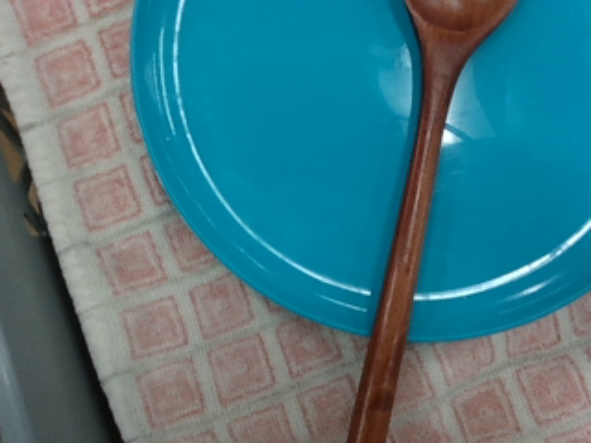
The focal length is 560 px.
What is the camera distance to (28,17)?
186 mm

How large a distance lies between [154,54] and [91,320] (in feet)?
0.283

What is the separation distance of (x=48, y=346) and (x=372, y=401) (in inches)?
3.86

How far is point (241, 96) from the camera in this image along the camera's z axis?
18.0cm

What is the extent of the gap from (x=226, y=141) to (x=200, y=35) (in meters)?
0.035

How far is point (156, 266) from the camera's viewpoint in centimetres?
18.3

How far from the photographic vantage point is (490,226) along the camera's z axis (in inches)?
6.97

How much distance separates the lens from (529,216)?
17.7cm

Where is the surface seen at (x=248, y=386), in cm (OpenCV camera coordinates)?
(-1.8, 5.2, 17.7)

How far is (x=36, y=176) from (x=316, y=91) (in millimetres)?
94

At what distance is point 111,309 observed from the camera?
0.182m

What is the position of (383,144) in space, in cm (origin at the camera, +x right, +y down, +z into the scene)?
(2.5, -2.4, 17.9)

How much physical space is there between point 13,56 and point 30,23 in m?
0.012

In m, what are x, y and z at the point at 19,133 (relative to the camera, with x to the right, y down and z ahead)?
(-0.097, -0.029, 0.194)

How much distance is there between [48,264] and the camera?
185 millimetres

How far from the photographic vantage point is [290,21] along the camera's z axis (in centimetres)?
18.1

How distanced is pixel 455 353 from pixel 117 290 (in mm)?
109

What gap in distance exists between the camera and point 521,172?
0.178m
